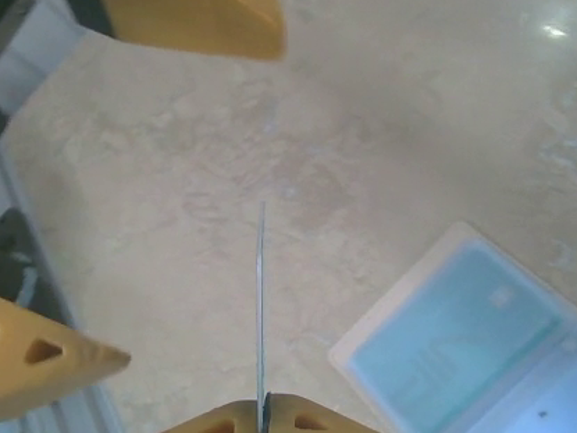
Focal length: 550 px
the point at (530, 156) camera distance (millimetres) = 302
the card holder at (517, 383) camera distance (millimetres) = 252
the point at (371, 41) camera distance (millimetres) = 396
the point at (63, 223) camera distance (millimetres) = 488
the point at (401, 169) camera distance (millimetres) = 338
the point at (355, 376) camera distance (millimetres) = 293
